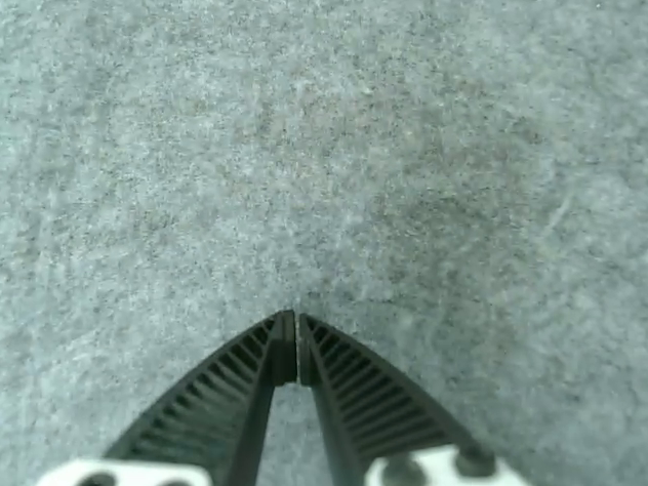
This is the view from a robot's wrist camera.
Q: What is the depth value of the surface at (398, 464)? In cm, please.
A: The surface at (398, 464) sits about 7.4cm away.
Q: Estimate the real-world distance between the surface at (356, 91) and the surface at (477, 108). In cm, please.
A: Just about 4.7cm.
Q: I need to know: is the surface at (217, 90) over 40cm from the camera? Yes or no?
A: No
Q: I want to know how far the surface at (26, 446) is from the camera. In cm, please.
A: I'd estimate 14.3cm.
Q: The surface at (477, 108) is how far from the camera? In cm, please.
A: 18.0cm from the camera.
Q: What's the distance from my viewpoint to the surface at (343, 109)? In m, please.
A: Looks like 0.179m.
